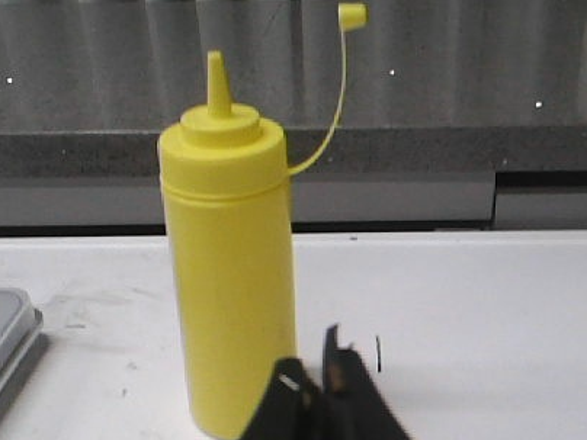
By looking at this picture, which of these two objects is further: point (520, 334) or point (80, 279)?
point (80, 279)

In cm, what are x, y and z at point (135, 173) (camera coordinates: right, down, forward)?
(-12.8, -3.8, 58.2)

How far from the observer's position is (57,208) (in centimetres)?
61.8

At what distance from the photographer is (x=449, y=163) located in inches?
22.21

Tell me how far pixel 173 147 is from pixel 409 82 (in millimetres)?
391

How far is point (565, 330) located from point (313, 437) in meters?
0.423

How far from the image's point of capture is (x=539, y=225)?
60.3cm

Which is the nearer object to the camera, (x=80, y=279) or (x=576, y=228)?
(x=80, y=279)

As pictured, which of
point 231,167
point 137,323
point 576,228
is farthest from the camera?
point 576,228

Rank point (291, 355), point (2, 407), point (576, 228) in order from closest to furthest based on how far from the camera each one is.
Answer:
point (291, 355)
point (2, 407)
point (576, 228)

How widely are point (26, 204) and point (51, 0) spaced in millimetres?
688

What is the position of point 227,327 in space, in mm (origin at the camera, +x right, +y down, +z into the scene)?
(-33, 53, 356)

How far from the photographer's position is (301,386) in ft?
0.326

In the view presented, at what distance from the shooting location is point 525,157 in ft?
1.829

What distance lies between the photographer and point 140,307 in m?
0.515

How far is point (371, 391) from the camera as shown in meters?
0.098

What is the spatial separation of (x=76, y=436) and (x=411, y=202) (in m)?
0.325

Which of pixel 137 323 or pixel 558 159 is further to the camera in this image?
pixel 558 159

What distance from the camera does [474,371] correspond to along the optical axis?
43.7 centimetres

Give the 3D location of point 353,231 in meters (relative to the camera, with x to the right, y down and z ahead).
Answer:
(0.052, 0.010, 0.616)

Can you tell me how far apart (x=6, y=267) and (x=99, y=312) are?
0.372 ft

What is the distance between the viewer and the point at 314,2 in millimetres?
1083

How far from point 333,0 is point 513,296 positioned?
2.324 feet
